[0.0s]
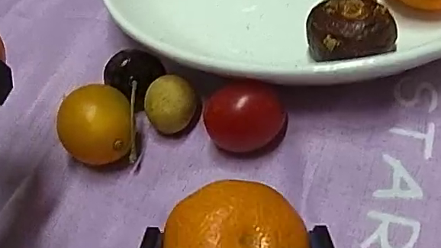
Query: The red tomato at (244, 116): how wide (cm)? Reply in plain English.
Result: About 3.2 centimetres.
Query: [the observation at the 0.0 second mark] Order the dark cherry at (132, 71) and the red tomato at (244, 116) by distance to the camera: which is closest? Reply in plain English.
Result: That's the red tomato.
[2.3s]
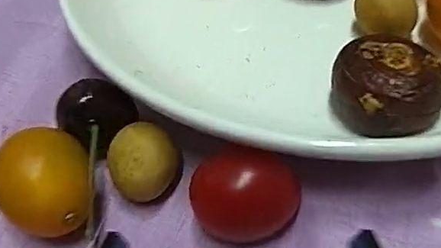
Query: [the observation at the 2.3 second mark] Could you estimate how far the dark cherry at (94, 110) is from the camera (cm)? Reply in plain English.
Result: Approximately 15.4 centimetres.
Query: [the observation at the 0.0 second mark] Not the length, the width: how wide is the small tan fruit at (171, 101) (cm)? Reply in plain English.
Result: About 2.5 centimetres.
